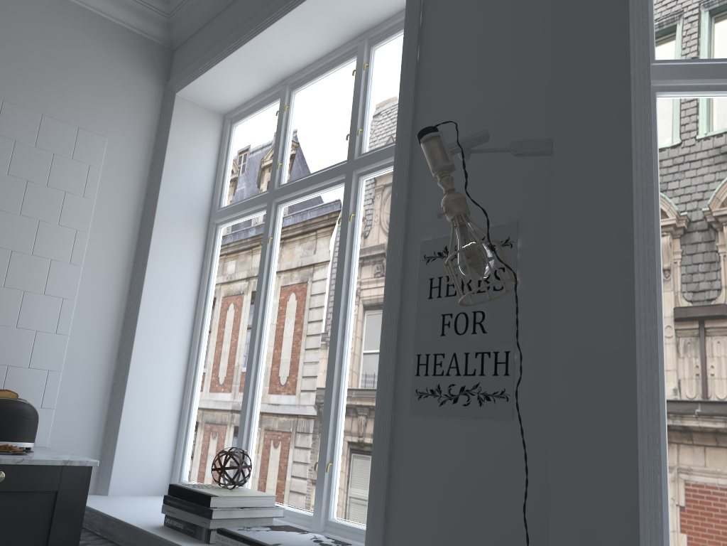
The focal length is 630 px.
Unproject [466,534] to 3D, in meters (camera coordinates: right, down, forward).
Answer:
(0.23, 0.58, 1.41)

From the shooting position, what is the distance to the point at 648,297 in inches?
54.5

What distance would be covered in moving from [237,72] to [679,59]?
6.67ft

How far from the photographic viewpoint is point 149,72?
11.0 feet

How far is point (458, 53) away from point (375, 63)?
950mm

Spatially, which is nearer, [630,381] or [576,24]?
[630,381]

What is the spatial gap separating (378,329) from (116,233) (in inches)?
62.6

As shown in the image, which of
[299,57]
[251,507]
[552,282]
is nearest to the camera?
[552,282]

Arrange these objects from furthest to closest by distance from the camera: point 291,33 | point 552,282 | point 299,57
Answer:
1. point 299,57
2. point 291,33
3. point 552,282

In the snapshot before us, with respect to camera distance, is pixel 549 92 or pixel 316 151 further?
pixel 316 151

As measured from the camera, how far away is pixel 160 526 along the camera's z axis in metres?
2.24

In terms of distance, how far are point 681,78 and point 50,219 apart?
2637mm

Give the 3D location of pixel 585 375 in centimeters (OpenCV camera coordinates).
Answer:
(36, 17, 102)

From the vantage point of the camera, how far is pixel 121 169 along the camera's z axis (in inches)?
126

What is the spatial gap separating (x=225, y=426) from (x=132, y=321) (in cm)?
70

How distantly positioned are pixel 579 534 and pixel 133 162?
2899 mm

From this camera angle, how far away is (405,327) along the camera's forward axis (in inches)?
66.5

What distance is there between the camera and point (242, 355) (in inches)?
115

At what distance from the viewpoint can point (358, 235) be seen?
249cm

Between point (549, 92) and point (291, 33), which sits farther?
point (291, 33)

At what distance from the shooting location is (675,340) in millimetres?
1605

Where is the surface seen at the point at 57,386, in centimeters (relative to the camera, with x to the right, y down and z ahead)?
(-139, 51, 286)

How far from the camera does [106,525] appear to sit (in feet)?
8.11
